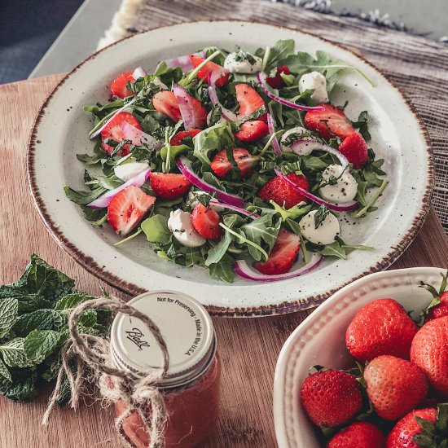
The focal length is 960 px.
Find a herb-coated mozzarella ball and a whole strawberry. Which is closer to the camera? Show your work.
Herb-coated mozzarella ball: pixel (322, 230), depth ~ 70.4 cm
Whole strawberry: pixel (380, 331), depth ~ 55.7 cm
Depths: 55.7 < 70.4
Closer: whole strawberry
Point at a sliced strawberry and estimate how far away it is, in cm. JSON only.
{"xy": [329, 122], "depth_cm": 79.3}
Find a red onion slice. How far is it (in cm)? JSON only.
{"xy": [265, 278], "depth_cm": 68.2}
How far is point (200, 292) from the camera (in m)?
0.65
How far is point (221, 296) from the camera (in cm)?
64.6
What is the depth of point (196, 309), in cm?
52.9
